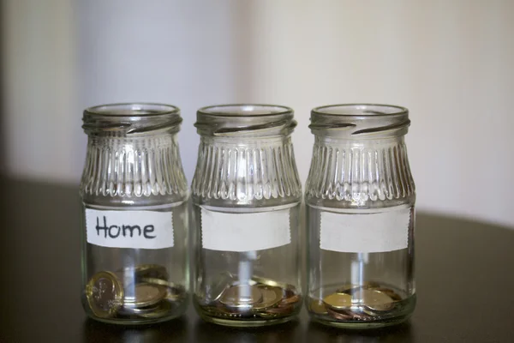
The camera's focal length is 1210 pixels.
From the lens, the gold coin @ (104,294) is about 62 centimetres away.
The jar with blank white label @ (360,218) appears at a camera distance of 60 centimetres.
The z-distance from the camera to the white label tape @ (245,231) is 60 centimetres.
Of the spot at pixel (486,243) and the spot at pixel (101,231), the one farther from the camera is the spot at pixel (486,243).
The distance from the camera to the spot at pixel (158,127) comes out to 61 centimetres.
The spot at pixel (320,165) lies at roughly 62 centimetres from the camera.
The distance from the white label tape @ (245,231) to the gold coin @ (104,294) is 8 centimetres.
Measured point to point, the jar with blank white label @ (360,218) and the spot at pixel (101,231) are 13 centimetres apart.
